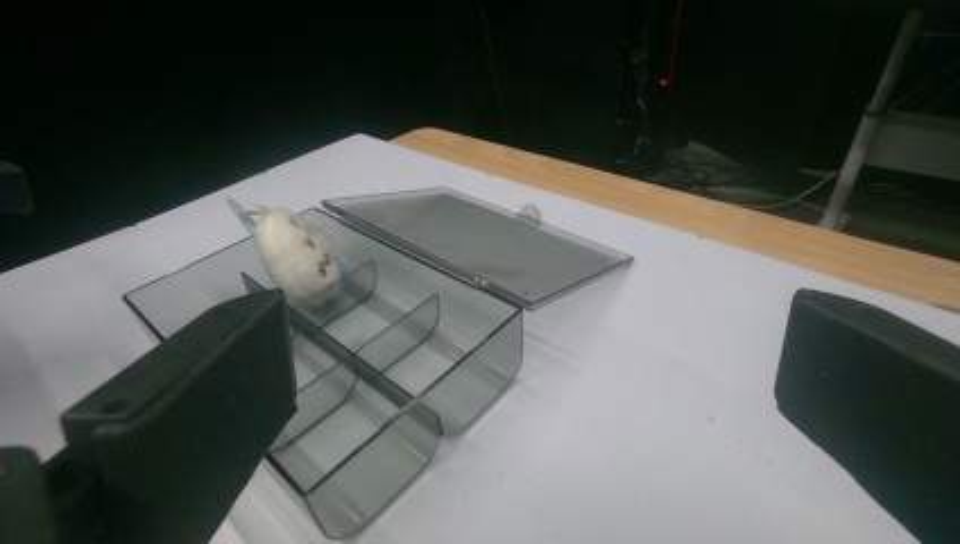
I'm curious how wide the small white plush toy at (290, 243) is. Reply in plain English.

3.5cm

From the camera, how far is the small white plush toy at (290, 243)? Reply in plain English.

Estimated at 28.7cm.

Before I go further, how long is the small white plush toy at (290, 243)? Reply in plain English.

Maybe 5.9cm.

